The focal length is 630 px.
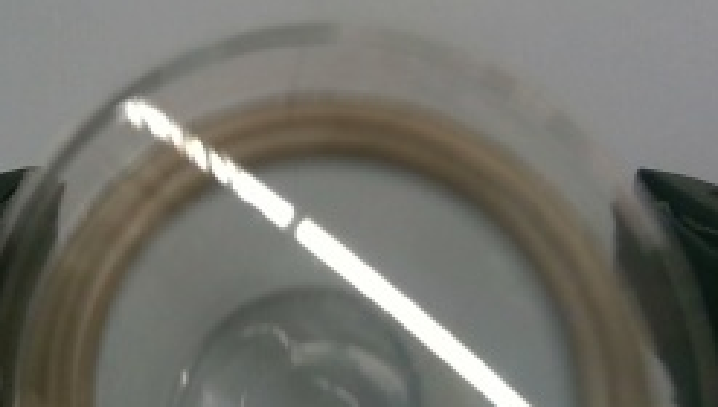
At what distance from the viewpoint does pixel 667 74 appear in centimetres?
21.5

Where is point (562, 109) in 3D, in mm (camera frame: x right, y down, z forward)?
(63, -30, 206)

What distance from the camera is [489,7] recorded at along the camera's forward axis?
8.72 inches

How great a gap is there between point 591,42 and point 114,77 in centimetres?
15.9

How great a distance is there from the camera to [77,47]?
20.1 cm

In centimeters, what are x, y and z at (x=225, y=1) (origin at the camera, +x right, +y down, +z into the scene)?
(-4.7, -7.1, 21.4)

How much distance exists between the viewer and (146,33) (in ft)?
0.675

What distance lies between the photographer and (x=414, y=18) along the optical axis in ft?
0.713

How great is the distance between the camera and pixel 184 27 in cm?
20.8

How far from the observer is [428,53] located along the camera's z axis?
21.2 centimetres

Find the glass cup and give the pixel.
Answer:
(338, 289)

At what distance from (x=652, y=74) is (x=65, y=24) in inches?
7.75

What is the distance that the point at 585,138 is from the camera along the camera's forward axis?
202 mm

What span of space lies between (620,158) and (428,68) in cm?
6.4

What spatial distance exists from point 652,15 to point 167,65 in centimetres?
16.6
